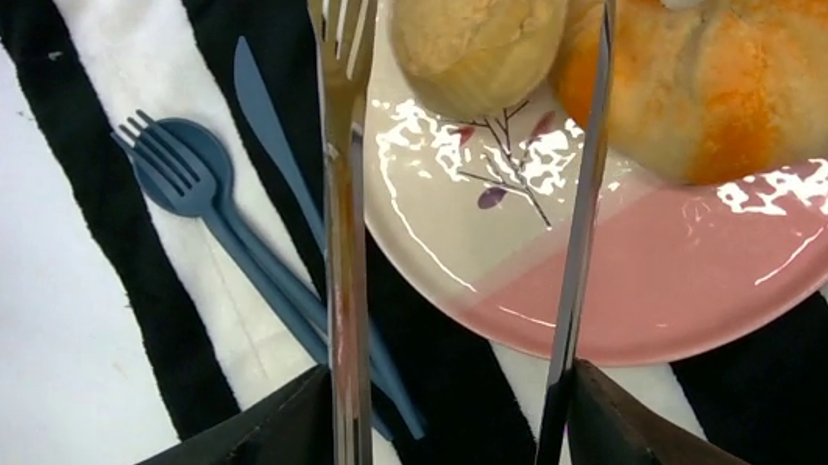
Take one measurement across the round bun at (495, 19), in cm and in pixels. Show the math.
Real size ≈ 6.0 cm
Edges: (387, 19), (565, 19)
Size in pixels = 565 − 387 = 178 px
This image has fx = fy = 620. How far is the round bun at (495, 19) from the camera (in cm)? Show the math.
Distance = focal length × real size / size in pixels = 620 × 6.0 / 178 = 20.9 cm
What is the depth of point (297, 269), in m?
0.267
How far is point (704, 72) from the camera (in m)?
0.177
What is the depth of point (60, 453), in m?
0.322
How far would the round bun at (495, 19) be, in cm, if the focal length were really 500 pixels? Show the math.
Distance = focal length × real size / size in pixels = 500 × 6.0 / 178 = 16.9 cm
